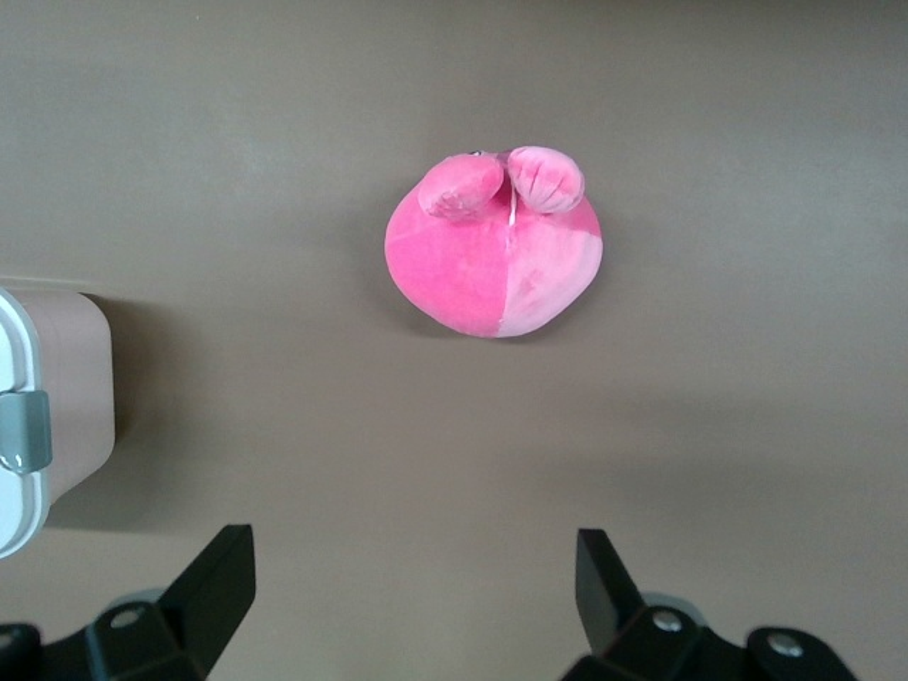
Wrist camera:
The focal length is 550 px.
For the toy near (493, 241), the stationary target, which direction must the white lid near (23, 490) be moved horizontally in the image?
right
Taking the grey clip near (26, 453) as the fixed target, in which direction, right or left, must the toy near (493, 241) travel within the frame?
left
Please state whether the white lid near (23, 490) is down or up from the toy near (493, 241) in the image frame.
down
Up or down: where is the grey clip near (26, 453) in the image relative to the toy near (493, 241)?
down
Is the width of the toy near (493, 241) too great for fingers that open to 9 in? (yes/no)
no
